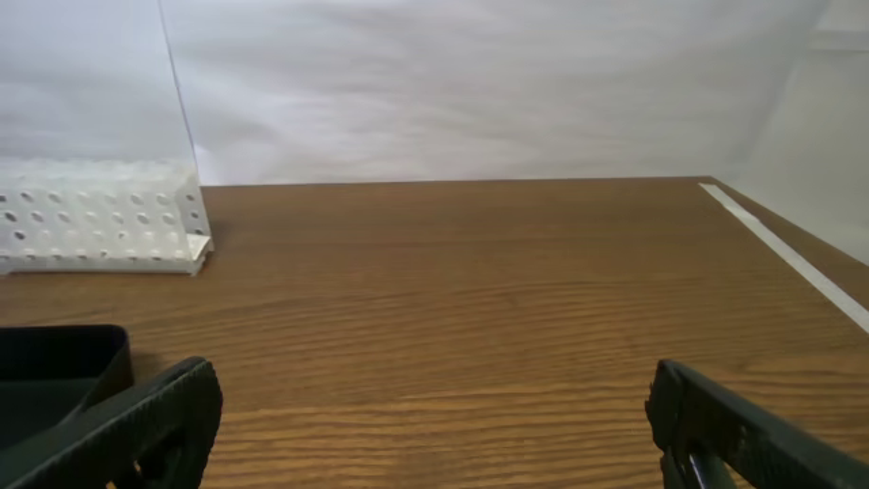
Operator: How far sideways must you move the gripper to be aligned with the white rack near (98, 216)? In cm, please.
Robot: It's 33 cm left.
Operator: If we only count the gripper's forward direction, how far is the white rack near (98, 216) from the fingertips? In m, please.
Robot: It's 0.27 m.
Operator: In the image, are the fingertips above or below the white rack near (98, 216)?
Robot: The fingertips appear below the white rack near (98, 216) in the image.
